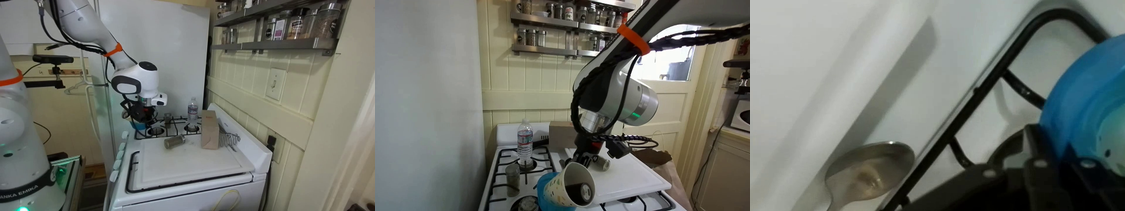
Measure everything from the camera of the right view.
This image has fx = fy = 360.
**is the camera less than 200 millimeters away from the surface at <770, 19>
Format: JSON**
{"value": true}

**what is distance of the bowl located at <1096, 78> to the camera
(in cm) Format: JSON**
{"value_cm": 14.4}

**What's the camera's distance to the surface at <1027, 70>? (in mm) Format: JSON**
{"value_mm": 250}

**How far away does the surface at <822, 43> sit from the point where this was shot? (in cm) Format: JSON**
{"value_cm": 15.5}

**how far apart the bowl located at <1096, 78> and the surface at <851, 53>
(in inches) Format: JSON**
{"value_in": 4.1}

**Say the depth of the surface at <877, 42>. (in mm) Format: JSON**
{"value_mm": 161}

